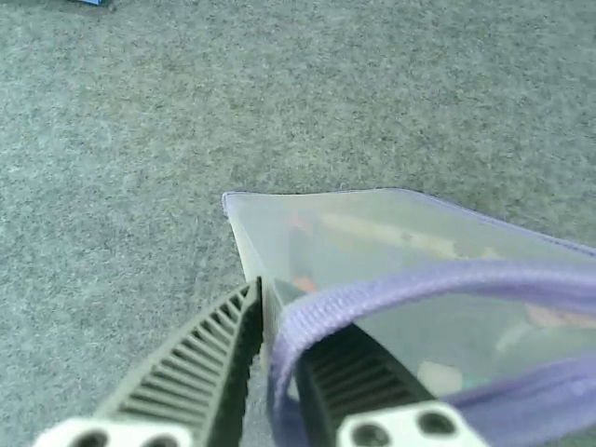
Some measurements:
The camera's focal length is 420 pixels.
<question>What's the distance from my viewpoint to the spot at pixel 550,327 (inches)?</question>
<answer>Approximately 10.3 in.</answer>
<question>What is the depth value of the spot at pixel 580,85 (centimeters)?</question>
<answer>Close to 33.5 cm.</answer>
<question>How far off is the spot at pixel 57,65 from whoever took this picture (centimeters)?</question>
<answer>Approximately 32.3 cm.</answer>
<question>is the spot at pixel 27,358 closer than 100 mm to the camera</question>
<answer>No.</answer>
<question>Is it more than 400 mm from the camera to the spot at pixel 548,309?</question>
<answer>No.</answer>
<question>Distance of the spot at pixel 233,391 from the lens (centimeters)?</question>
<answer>Close to 9.3 cm.</answer>
